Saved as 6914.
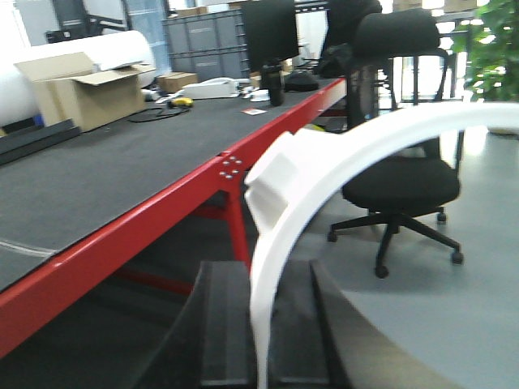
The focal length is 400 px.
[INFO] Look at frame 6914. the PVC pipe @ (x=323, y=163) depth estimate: 0.10 m
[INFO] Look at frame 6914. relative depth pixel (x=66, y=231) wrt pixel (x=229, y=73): -1.46 m
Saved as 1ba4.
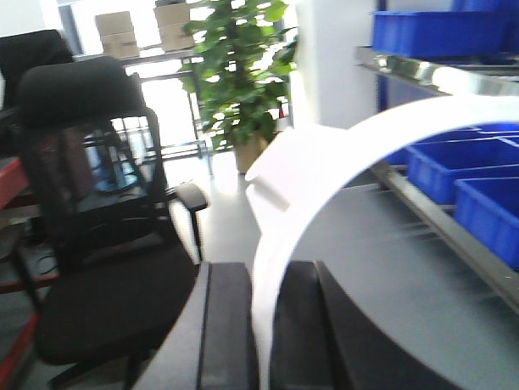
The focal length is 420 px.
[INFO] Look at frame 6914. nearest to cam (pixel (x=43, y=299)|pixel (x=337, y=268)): Pixel (x=43, y=299)
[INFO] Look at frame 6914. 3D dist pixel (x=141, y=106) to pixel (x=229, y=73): 0.63 m
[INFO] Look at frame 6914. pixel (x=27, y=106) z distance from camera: 1.77 m
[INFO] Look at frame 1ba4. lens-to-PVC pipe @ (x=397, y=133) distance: 0.09 m
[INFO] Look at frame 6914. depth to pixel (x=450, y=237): 1.90 m
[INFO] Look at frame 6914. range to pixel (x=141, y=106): 2.05 m
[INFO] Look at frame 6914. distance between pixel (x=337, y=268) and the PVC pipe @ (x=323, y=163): 1.79 m
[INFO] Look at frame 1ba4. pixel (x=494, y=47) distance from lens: 1.63 m
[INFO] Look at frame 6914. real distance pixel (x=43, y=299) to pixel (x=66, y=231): 0.21 m
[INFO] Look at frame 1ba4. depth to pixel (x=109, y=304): 1.27 m
